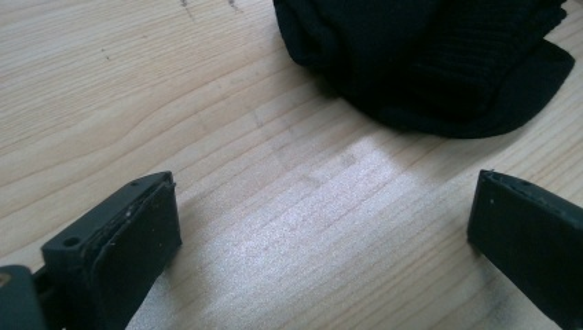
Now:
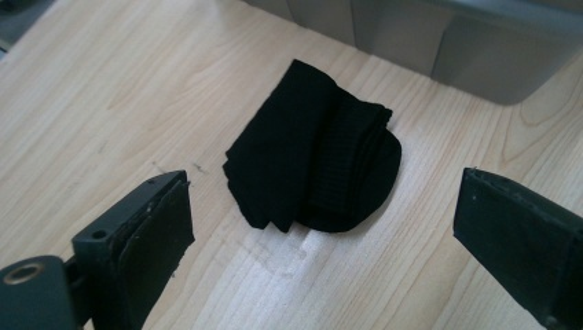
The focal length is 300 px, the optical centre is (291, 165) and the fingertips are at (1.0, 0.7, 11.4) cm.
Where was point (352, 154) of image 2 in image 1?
[513, 19]
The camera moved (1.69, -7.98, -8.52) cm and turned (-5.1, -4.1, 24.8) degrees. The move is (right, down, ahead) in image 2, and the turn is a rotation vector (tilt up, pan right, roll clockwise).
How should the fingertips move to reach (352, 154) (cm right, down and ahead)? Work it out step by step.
Match in image 1: (513, 19)
Lens distortion: small
With the camera's turn undone = (513, 19) rotated by (5.1, 4.1, -24.8) degrees = (464, -120)
Disparity in y = -120 - 154 = -274 px
Pixels from centre = -120 - 165 = -285 px
Depth = (focal length * move down - pixels from centre * move ahead) / disparity = (300 * (-7.98) - (-285) * (-8.52)) / (-274) = (-2394 - 2428.2) / (-274) = -4822.2 / (-274) = 17.6 cm
Right of the camera = (x - centre x) * depth / focal length = (352 - 291) * 17.6 / 300 = 3.6 cm
Down from the camera = (y - centre y) * depth / focal length = (154 - 165) * 17.6 / 300 = -0.6 cm
From the fingertips = (right, down, depth) - fingertips = (3.6, -0.6, 17.6) - (1.0, 0.7, 11.4) = (2.6, -1.3, 6.2) cm
If I closed now, would that point be between the fingertips? no
